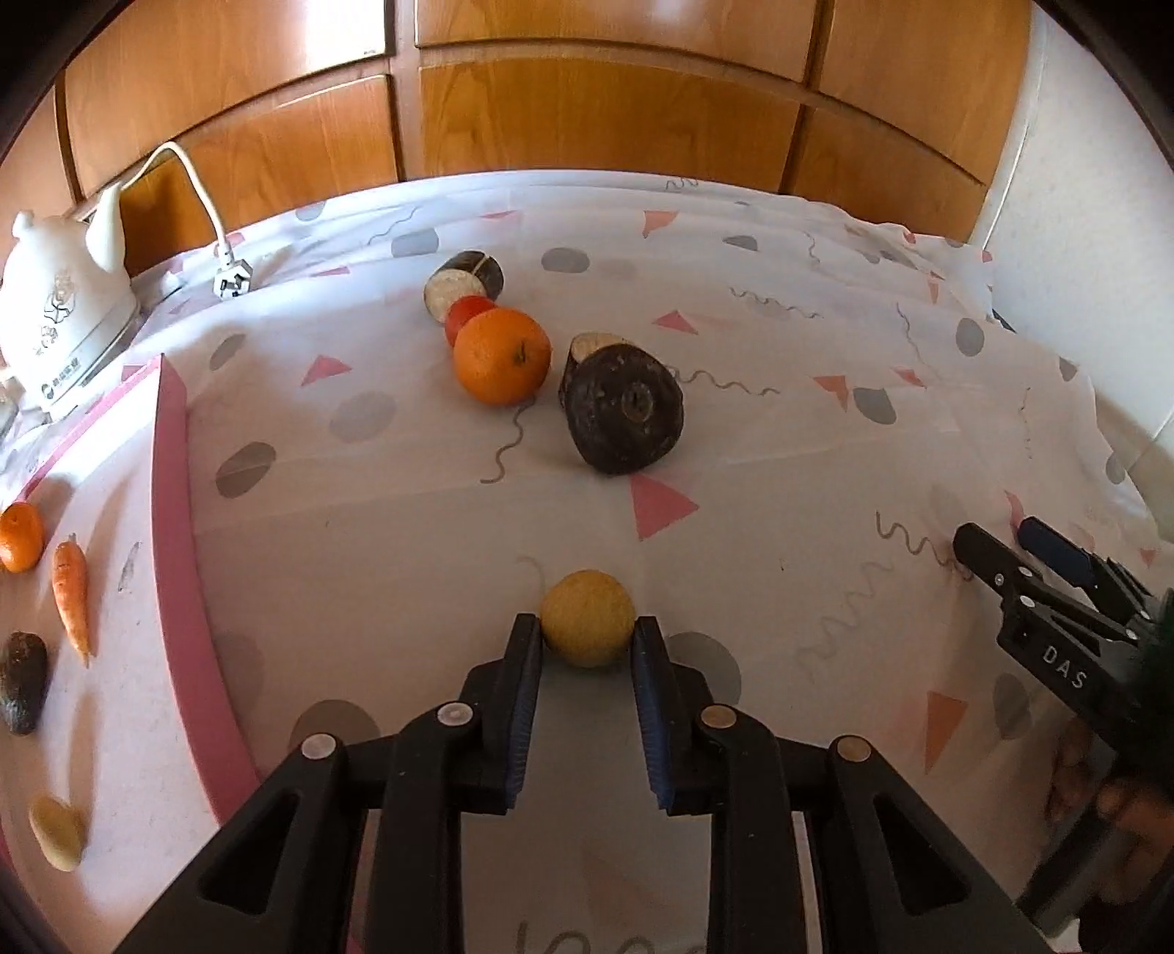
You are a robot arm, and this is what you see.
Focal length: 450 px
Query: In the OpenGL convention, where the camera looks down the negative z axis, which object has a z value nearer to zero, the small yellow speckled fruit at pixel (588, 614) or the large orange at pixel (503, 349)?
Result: The small yellow speckled fruit
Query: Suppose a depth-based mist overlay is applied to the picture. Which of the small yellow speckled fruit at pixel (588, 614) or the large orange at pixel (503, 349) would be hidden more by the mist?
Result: The large orange
